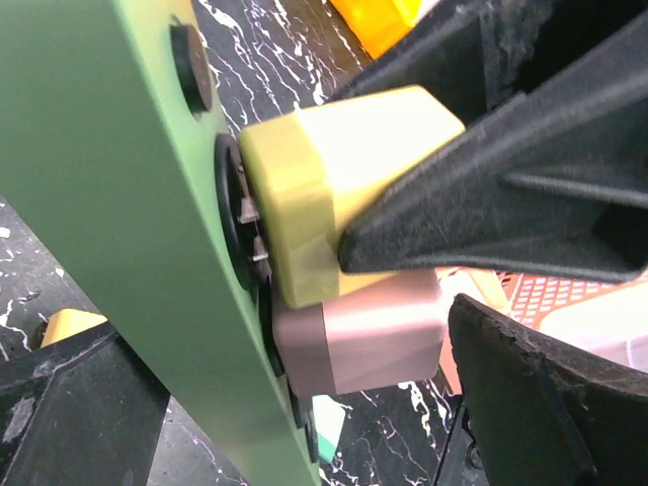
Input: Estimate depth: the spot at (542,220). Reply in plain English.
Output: Estimated at 10.4 centimetres.
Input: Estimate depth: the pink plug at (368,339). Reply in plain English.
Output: Estimated at 10.1 centimetres.
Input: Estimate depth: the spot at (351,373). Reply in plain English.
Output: Estimated at 10.8 centimetres.
